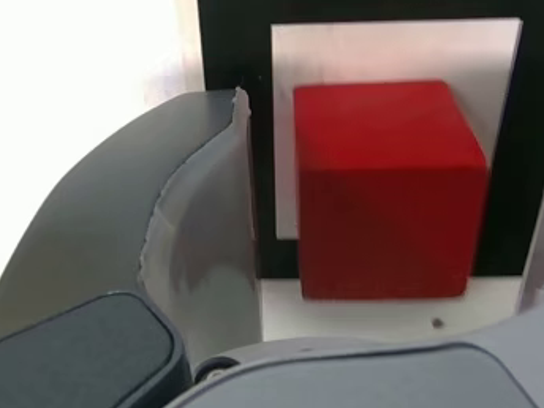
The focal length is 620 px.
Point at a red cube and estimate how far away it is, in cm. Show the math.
Location: (391, 158)
Edges: (298, 194), (486, 187)
Size in pixels = √((486 - 298)² + (194 - 187)²) = 188 px
Physical size ≈ 4.0 cm
Depth = focal length · physical size / size in pixels = 620 · 4.0 / 188 = 13.2 cm
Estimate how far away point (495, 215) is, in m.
0.18
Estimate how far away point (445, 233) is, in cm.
13.5
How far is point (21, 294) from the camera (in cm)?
7.7
